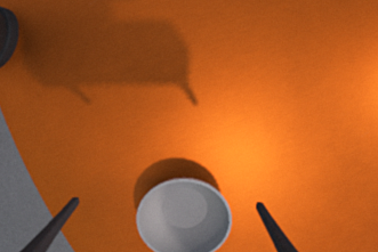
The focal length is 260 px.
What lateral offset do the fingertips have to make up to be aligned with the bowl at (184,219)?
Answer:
0.011 m right.
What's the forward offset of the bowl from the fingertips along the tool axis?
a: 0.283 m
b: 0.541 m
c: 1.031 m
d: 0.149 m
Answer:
d
